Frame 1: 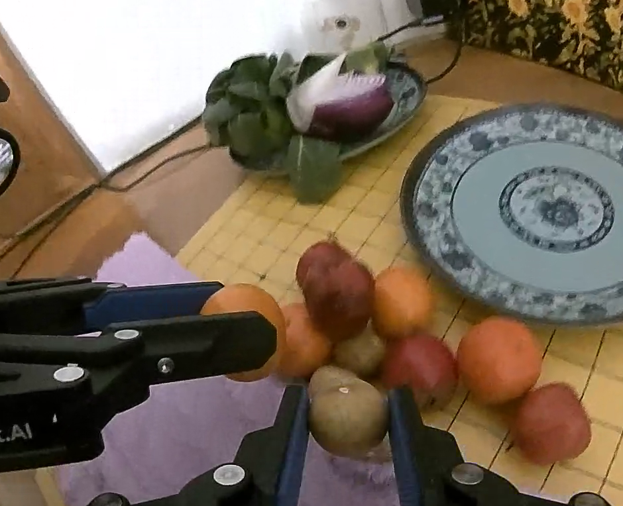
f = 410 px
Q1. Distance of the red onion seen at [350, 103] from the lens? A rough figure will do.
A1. Roughly 257 millimeters.

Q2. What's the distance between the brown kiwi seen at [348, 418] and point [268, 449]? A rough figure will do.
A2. That's roughly 27 millimeters.

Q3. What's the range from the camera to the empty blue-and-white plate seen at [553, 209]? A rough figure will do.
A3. The depth is 195 millimeters.

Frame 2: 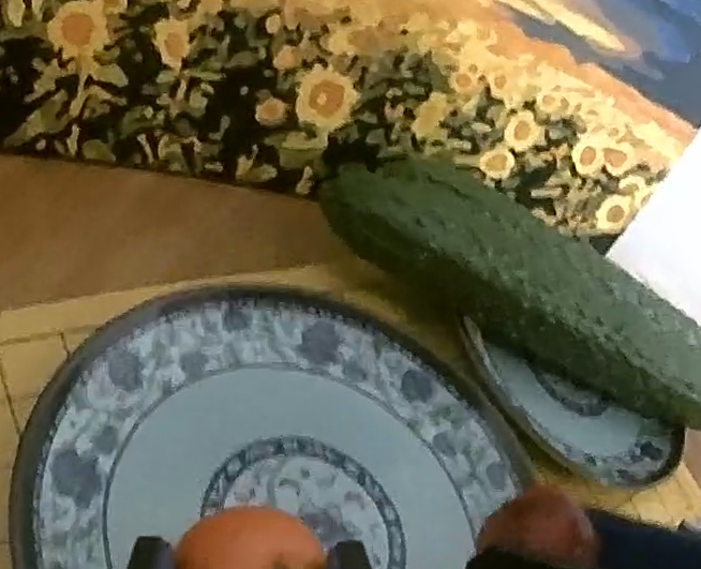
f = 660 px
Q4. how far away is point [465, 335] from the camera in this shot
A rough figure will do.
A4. It's about 269 millimeters away.

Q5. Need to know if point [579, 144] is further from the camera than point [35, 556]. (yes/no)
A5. Yes.

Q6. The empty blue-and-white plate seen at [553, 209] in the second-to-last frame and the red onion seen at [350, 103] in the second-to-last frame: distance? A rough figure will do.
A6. That's roughly 143 millimeters.

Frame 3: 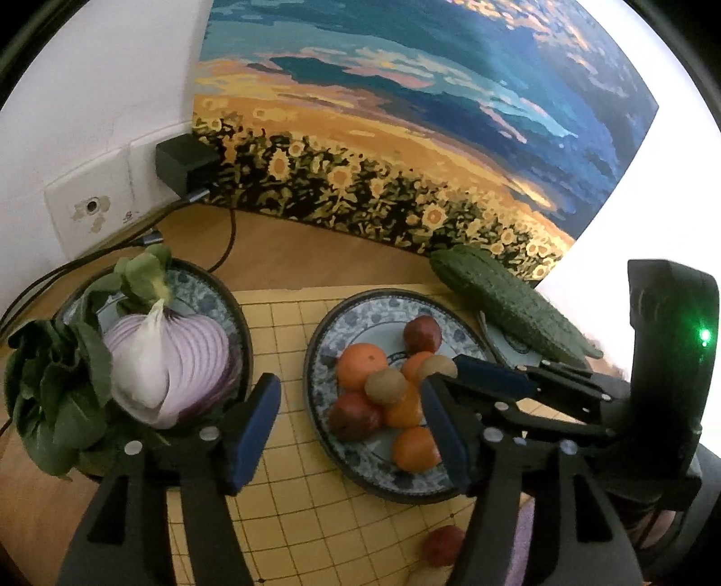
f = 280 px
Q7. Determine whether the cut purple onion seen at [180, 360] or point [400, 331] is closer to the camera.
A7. Looks like the cut purple onion seen at [180, 360].

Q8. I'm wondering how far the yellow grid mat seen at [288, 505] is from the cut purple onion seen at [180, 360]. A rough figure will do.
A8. Just about 107 millimeters.

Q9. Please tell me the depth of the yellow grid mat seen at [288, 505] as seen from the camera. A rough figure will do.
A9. Estimated at 135 millimeters.

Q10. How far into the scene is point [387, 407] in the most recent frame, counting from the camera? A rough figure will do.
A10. Roughly 157 millimeters from the viewpoint.

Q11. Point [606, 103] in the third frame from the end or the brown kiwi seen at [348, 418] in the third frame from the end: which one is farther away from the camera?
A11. Point [606, 103] in the third frame from the end is the farther one.

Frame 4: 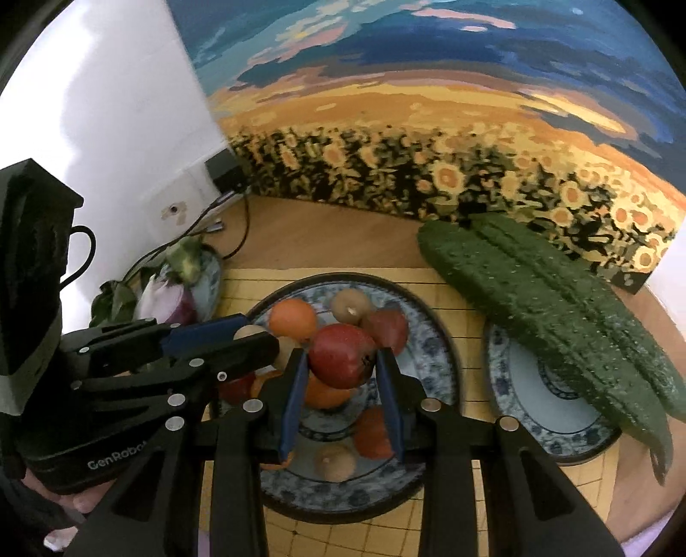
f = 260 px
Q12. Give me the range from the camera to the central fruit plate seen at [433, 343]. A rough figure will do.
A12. Close to 158 millimeters.

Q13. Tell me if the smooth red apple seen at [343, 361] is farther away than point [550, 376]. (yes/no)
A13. No.

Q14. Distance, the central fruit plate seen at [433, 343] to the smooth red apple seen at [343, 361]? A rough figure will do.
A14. roughly 77 millimeters

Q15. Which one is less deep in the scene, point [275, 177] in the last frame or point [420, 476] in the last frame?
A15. Going with point [420, 476] in the last frame.

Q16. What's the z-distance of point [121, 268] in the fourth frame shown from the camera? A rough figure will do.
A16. 310 millimeters or so.

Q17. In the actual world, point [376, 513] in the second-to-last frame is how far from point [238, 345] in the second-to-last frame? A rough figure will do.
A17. approx 146 millimeters

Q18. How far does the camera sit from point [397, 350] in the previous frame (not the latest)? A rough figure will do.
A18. Approximately 220 millimeters.

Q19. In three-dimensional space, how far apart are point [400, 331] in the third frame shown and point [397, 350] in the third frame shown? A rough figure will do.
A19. Best guess: 20 millimeters.

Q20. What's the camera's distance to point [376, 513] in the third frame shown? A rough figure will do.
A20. Estimated at 145 millimeters.

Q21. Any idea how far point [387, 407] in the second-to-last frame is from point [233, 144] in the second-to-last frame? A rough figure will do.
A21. They're about 267 millimeters apart.

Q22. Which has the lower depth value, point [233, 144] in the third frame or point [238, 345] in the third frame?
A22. It looks like point [238, 345] in the third frame is nearer.

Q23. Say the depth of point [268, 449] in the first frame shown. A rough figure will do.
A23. Depth: 85 millimeters.

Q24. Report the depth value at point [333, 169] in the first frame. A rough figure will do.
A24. I'd estimate 269 millimeters.

